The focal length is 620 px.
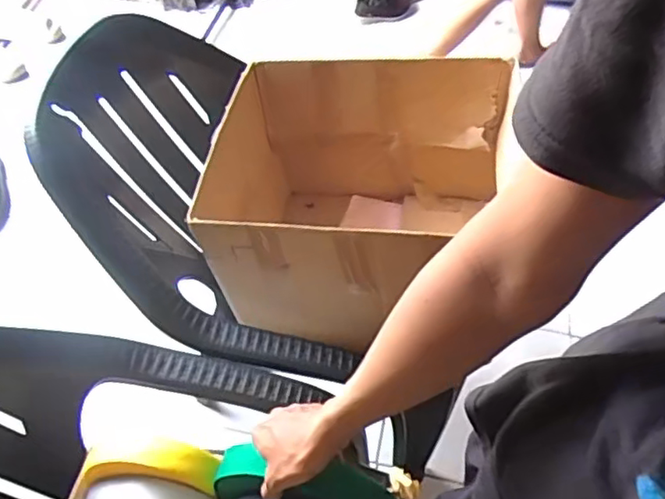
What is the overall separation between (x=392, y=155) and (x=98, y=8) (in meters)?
1.244

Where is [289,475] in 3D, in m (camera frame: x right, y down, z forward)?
(-0.037, 0.196, 0.535)

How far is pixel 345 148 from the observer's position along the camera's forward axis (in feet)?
3.711

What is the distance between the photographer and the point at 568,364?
414mm

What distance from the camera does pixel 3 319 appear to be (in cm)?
156.2

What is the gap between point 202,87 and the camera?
41.06 inches

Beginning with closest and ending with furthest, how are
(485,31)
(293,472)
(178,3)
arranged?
(293,472) → (178,3) → (485,31)

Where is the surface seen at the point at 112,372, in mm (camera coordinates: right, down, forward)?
(-295, 166, 826)

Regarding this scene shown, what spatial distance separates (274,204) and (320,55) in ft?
3.764

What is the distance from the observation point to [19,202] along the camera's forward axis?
147.7cm

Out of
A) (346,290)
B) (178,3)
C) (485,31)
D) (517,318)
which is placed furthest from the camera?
(485,31)

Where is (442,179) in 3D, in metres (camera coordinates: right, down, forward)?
(0.205, -0.131, 1.166)

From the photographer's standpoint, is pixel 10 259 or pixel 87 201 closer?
pixel 87 201

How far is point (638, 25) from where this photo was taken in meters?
0.212

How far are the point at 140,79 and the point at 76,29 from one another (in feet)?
3.650

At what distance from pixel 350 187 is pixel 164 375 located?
21.36 inches

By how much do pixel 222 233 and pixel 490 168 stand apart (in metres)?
0.515

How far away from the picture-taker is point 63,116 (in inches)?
32.89

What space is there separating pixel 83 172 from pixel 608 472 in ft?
2.439

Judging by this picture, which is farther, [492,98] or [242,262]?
[492,98]

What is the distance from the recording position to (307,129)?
108.4 cm

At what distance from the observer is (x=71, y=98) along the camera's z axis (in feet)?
2.791

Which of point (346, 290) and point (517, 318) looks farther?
point (346, 290)
